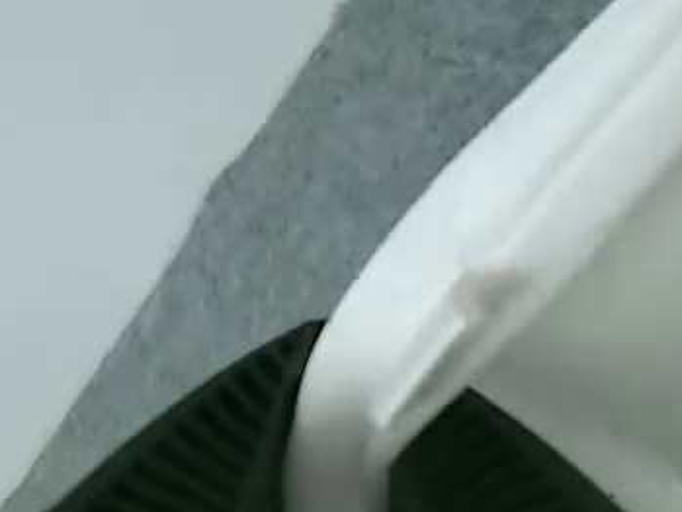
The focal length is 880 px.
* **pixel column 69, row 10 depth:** 38.7 centimetres.
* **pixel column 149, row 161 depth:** 43.8 centimetres.
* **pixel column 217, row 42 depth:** 41.6 centimetres.
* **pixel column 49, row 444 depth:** 51.4 centimetres.
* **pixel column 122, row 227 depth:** 45.2 centimetres.
